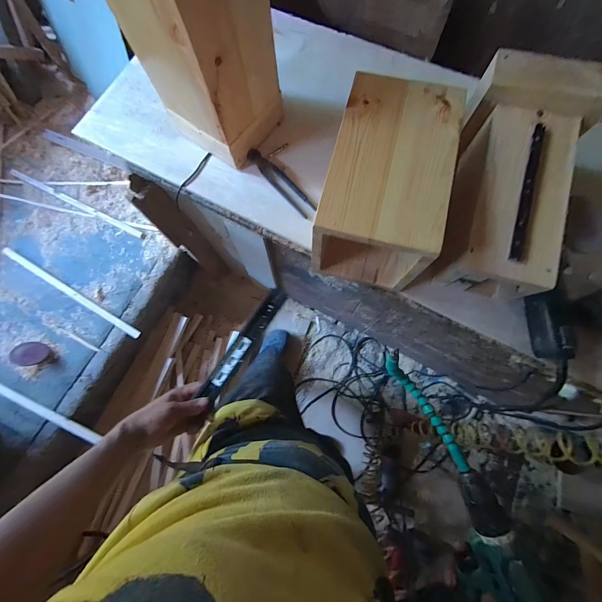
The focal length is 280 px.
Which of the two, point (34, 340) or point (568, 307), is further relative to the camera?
point (34, 340)

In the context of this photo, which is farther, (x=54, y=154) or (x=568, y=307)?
(x=54, y=154)

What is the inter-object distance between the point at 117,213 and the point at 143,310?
43.1 cm

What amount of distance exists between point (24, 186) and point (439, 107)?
59.92 inches

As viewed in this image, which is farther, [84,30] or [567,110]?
[84,30]

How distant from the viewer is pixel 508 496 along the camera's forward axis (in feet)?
3.834

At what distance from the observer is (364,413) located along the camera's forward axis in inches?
50.78

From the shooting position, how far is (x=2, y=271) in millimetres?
1076

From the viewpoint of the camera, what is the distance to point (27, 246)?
3.604ft

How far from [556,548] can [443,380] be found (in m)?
0.710

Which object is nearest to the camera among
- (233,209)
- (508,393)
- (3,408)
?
(233,209)

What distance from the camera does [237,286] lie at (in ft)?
4.750

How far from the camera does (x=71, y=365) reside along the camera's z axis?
39.87 inches

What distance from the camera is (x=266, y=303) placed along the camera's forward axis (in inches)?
19.13

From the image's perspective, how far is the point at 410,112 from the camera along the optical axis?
45.7cm

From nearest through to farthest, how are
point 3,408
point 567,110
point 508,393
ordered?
point 567,110 < point 3,408 < point 508,393

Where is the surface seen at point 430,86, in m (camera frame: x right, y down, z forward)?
(0.221, -0.366, 0.470)

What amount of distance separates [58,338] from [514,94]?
147.1 cm

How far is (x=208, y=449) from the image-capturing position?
410mm

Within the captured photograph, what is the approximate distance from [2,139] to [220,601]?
1848mm

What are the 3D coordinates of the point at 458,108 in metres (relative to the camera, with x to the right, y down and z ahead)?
(0.260, -0.317, 0.455)

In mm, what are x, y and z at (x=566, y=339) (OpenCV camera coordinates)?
(478, 70, 496)

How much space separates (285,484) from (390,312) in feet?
2.310
